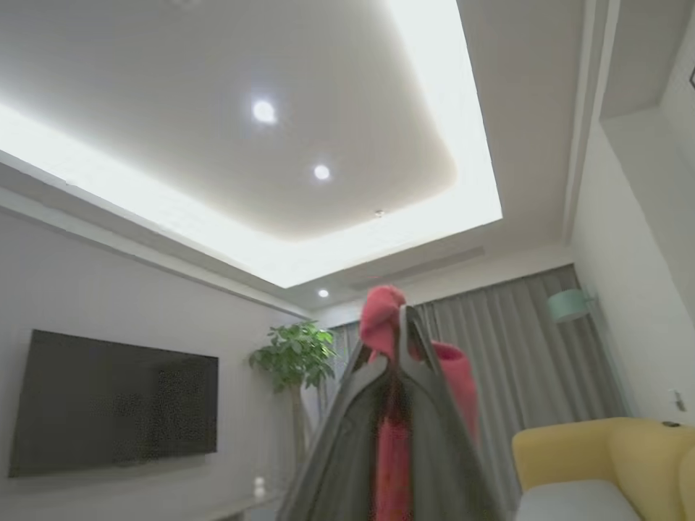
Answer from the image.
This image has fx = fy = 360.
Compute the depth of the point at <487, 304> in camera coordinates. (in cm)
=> The camera is 356.7 centimetres from the point at <487, 304>.
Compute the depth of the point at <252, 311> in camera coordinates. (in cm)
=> The camera is 355.4 centimetres from the point at <252, 311>.
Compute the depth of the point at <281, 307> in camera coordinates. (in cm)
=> The camera is 388.8 centimetres from the point at <281, 307>.
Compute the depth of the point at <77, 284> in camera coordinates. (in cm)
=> The camera is 230.7 centimetres from the point at <77, 284>.
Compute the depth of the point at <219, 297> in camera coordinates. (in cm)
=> The camera is 326.6 centimetres from the point at <219, 297>.
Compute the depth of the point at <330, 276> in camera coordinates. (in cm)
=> The camera is 362.3 centimetres from the point at <330, 276>.
